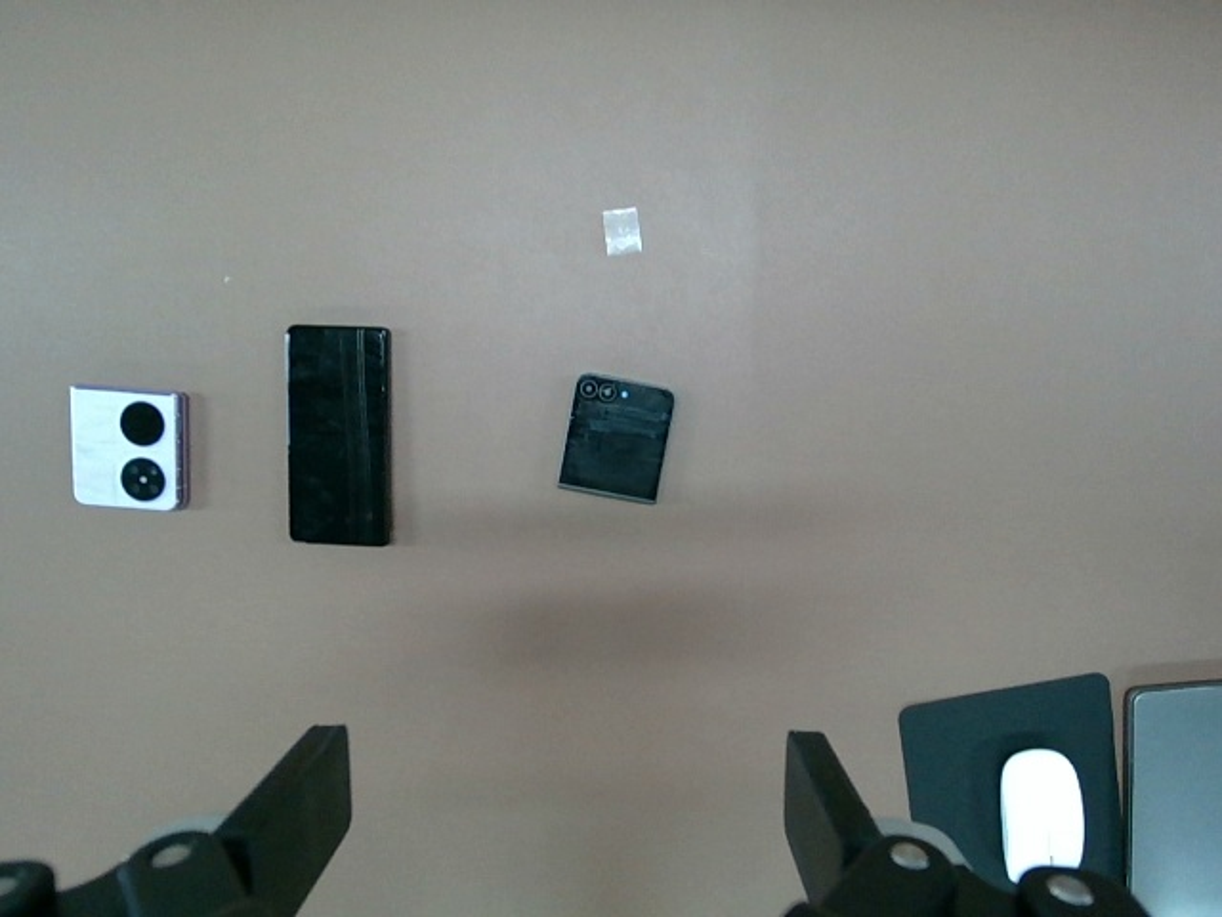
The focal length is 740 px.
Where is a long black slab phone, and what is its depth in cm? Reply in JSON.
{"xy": [340, 436], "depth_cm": 52.2}
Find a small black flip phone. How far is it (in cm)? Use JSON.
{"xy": [619, 440], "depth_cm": 52.5}
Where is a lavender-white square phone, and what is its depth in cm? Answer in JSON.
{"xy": [132, 447], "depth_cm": 52.0}
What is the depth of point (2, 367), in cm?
52.6
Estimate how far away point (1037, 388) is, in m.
0.525
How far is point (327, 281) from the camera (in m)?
0.518
